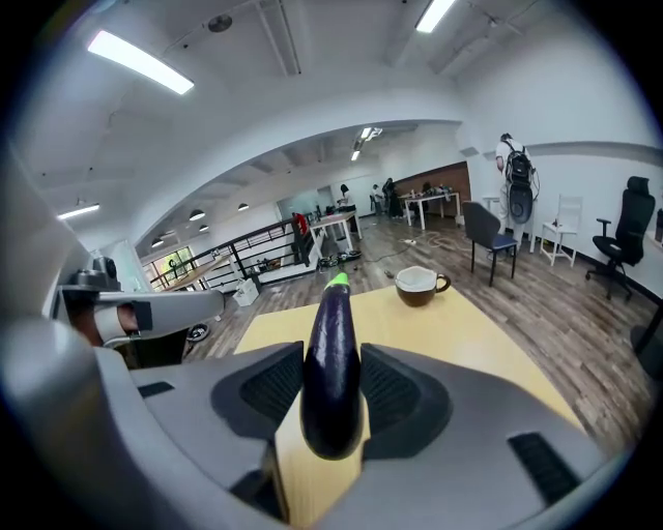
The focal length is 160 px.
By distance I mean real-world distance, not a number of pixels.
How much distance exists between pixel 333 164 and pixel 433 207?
151.09 inches

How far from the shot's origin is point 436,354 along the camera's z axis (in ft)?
0.76

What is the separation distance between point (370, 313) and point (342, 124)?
287.7 cm

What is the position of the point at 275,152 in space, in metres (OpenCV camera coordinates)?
(-1.020, -1.974, 2.227)

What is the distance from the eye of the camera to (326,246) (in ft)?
14.27

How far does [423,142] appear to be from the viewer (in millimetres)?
3520

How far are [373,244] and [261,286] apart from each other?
8.208 feet

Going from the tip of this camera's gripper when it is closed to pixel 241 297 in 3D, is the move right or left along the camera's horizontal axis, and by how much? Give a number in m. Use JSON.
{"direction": "left", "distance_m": 1.498}

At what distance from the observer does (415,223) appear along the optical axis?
4301 millimetres

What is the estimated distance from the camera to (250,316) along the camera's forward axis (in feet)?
6.56

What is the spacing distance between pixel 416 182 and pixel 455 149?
83.56 inches

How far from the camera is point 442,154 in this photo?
121.35 inches

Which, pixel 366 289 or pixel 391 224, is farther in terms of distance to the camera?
pixel 391 224

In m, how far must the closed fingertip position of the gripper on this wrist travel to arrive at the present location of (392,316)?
0.29

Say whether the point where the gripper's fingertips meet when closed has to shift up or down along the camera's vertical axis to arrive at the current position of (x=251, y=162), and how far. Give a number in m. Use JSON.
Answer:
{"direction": "up", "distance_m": 1.902}

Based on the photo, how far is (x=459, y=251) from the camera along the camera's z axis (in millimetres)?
2062

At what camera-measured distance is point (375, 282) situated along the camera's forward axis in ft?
6.36

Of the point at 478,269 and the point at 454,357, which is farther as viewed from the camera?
the point at 478,269

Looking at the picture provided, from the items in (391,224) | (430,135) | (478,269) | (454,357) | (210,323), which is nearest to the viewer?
(454,357)

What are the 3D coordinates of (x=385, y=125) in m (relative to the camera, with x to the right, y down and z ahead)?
(0.910, -2.522, 2.130)

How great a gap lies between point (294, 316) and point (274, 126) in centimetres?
299.9

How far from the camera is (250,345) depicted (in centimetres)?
37.1

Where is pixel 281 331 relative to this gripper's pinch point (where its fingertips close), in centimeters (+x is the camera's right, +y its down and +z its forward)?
(-13.9, 12.3, 29.1)

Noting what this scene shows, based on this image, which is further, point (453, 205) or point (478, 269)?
point (453, 205)

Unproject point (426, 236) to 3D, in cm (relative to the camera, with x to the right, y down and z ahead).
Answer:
(194.7, -66.1, 300.7)

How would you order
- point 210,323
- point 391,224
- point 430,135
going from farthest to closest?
point 391,224
point 430,135
point 210,323

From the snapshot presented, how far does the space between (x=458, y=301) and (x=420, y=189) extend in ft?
19.18
